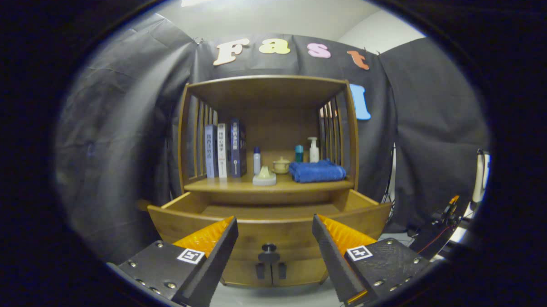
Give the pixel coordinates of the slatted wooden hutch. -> (265, 84)
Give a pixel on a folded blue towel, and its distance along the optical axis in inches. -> (316, 171), 18 inches
